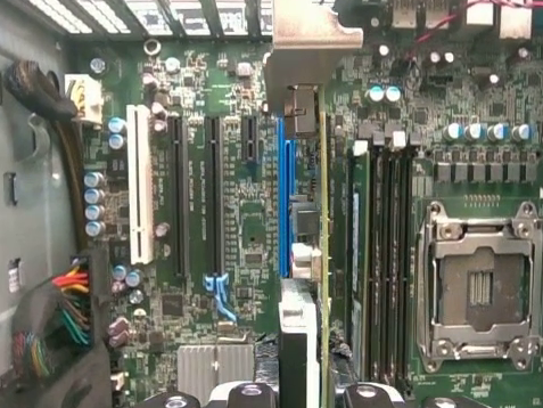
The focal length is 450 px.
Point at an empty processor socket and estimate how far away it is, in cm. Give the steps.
Location: (479, 287)
Opposite edges: (479, 219), (479, 358)
Size in pixels = 358 - 219 = 139 px
Real size ≈ 8.3 cm
Distance = focal length * real size / size in pixels = 450 * 8.3 / 139 = 26.9 cm
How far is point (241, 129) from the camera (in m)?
0.252
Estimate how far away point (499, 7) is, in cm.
22.9
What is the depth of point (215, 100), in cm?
25.4
